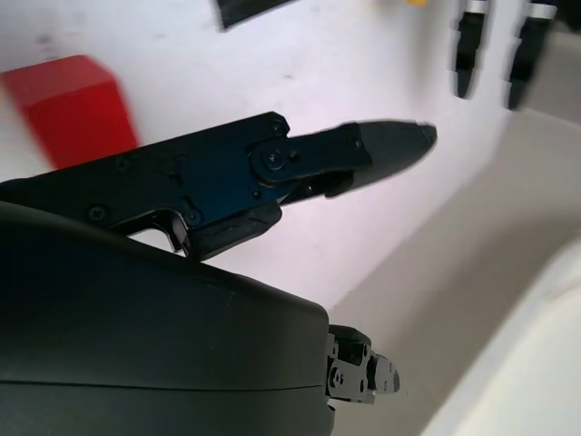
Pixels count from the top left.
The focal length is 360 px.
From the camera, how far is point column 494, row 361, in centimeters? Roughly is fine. 65 centimeters
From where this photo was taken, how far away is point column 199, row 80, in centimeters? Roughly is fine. 27 centimeters
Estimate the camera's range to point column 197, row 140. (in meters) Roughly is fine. 0.08 meters
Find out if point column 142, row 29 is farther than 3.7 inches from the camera Yep
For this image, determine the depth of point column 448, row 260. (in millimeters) 969 millimeters
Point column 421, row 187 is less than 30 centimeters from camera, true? Nope
